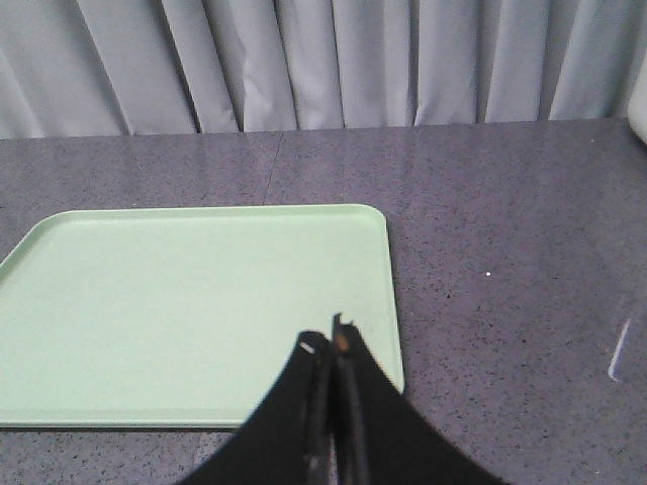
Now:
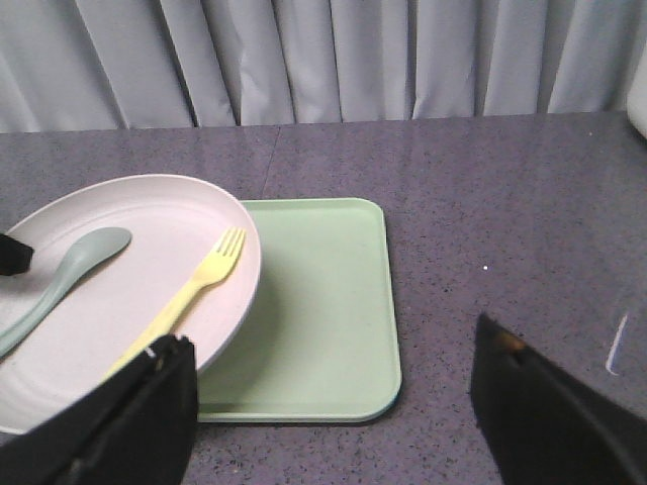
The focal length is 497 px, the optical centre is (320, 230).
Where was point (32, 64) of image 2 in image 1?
[37, 70]
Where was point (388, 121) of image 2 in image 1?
[390, 128]
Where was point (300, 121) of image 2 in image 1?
[303, 128]
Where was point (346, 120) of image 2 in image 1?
[348, 127]
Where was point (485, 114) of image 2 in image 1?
[487, 121]
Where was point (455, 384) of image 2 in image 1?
[458, 390]
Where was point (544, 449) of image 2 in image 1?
on the gripper
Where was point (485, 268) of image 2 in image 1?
[488, 274]
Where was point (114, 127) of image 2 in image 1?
[118, 133]
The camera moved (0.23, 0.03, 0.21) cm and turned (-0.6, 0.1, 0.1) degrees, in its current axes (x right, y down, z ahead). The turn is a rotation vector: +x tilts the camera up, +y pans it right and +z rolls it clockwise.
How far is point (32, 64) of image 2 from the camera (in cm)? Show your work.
In image 1: (37, 70)
Lens distortion: small
Without the rotation = (37, 70) rotated by (0.6, -0.1, -0.1) degrees = (35, 65)
Shift in x = 35 − 32 = 3 px, too small to triangulate
Depth by eye ≈ 70.4 cm
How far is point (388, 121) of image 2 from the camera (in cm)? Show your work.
In image 1: (390, 128)
Lens distortion: small
Without the rotation = (390, 128) rotated by (0.6, -0.1, -0.1) degrees = (389, 122)
Shift in x = 389 − 388 = 1 px, too small to triangulate
Depth by eye ≈ 71.9 cm
